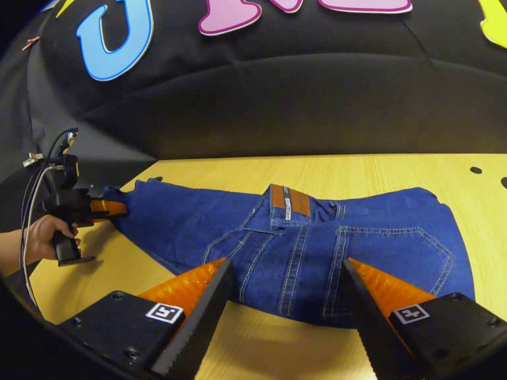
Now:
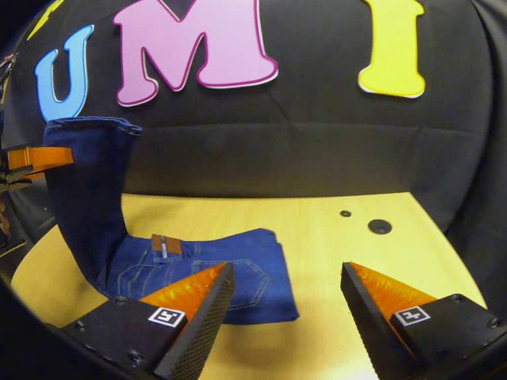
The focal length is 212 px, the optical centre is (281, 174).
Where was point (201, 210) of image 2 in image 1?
[307, 169]
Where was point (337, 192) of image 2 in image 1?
[459, 148]
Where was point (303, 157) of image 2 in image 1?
[438, 102]
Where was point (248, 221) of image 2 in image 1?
[372, 180]
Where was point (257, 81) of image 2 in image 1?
[391, 10]
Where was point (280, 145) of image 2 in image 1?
[417, 84]
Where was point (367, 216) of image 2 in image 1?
[496, 174]
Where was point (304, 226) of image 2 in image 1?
[442, 184]
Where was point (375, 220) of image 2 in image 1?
[505, 177]
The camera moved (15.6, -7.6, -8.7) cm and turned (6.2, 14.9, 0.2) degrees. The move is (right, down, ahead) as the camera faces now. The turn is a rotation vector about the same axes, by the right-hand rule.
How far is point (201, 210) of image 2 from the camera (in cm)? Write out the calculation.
Same point in image 1: (307, 169)
Lens distortion: too large to triangulate
Depth by eye ≈ 54.7 cm
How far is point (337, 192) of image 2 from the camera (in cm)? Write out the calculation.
Same point in image 1: (459, 148)
Lens distortion: too large to triangulate
Depth by eye ≈ 52.5 cm
